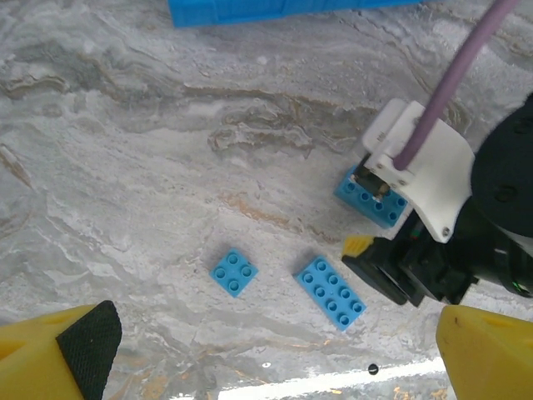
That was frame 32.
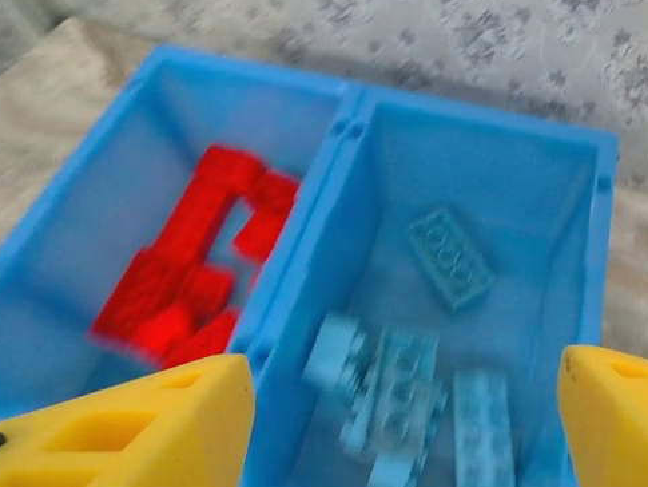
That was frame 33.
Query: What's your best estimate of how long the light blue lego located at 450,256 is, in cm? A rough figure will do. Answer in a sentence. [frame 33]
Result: The length of the light blue lego located at 450,256 is about 7 cm.
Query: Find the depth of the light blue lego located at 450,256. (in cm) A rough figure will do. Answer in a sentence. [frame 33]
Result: Measured from the camera, the light blue lego located at 450,256 is 37 cm away.
